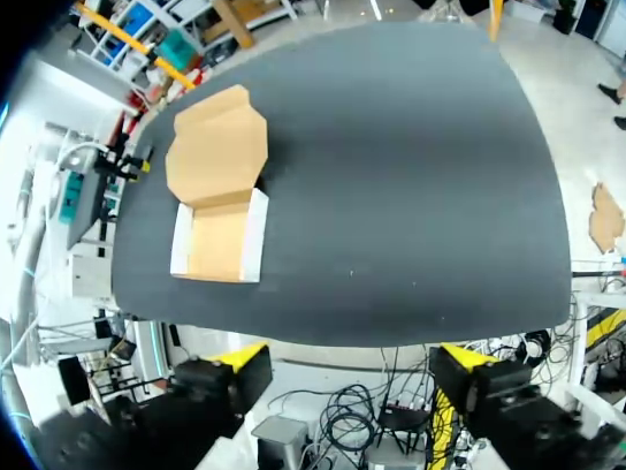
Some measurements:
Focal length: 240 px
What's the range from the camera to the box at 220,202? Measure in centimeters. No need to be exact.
~42 centimeters.

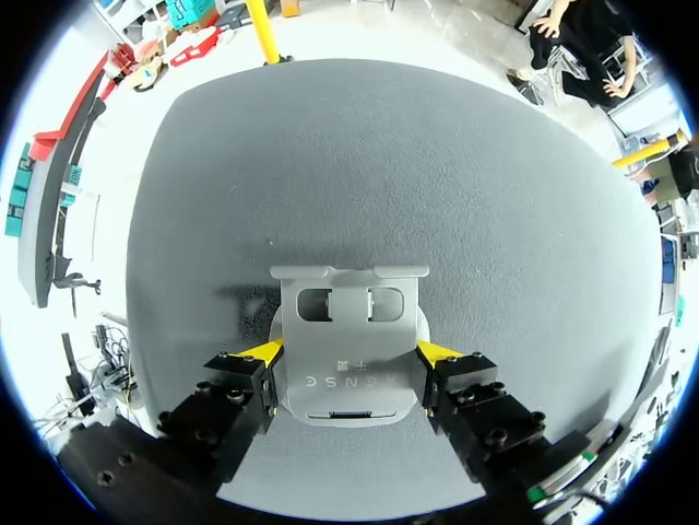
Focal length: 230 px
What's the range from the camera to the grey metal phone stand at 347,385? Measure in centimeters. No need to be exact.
~9 centimeters.

